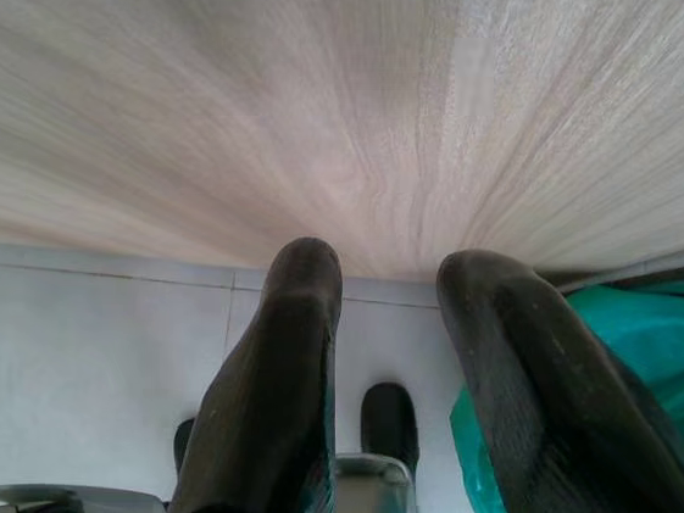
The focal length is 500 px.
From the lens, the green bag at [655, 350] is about 380 mm away.
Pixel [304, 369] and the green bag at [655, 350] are 404 mm apart.
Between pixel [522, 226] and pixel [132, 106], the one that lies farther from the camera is pixel [522, 226].
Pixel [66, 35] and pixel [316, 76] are 62 mm apart.
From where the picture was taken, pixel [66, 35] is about 120 mm away.
